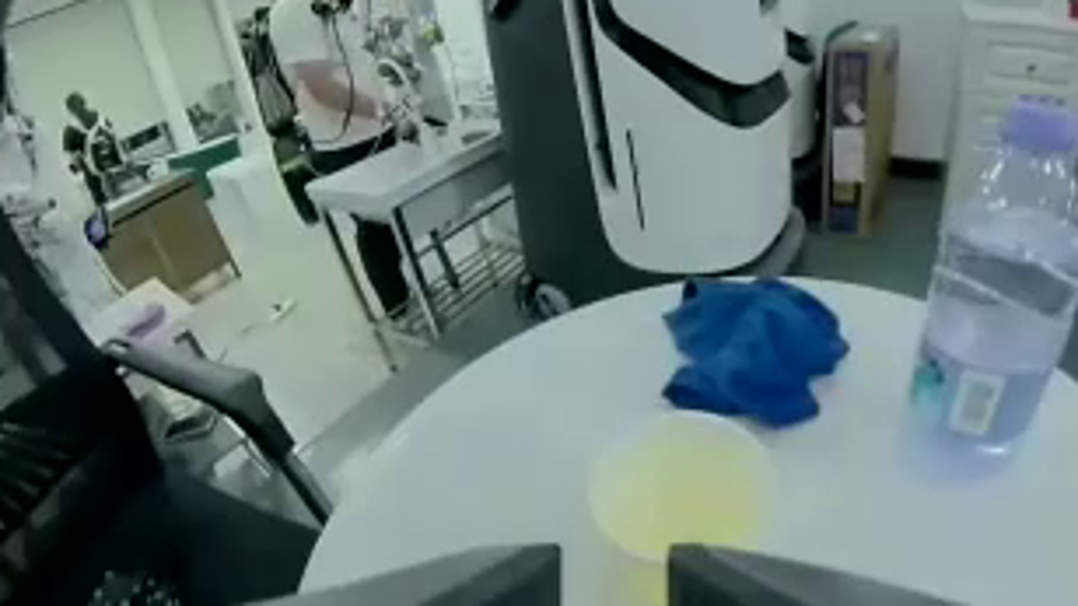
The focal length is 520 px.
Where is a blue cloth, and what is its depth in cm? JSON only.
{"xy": [757, 338], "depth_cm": 30.6}
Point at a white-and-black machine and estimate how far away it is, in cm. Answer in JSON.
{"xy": [635, 26], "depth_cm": 99.0}
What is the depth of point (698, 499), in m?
0.205
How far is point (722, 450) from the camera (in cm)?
20.9
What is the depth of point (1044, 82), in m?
1.198
